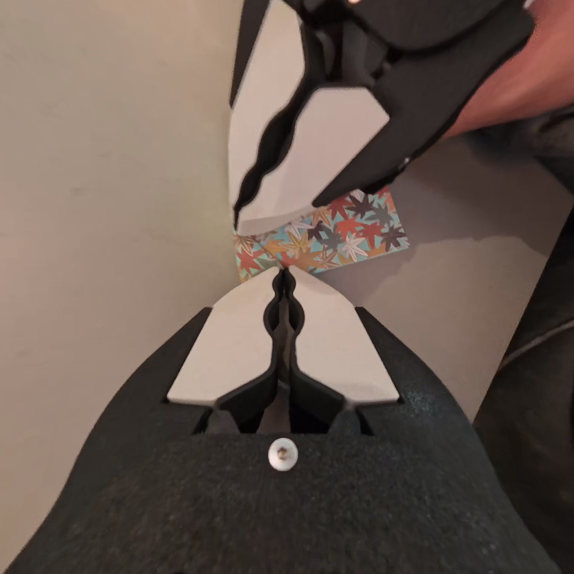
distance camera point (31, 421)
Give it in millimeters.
Roughly 127 millimeters from the viewpoint.
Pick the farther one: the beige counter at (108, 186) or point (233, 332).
Looks like the beige counter at (108, 186).
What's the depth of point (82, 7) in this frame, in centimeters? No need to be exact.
Approximately 16 centimeters.
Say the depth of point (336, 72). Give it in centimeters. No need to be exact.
It's 11 centimeters away.
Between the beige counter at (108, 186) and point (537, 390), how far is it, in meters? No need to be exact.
~0.29 meters
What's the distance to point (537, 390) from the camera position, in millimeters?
Around 147 millimeters.
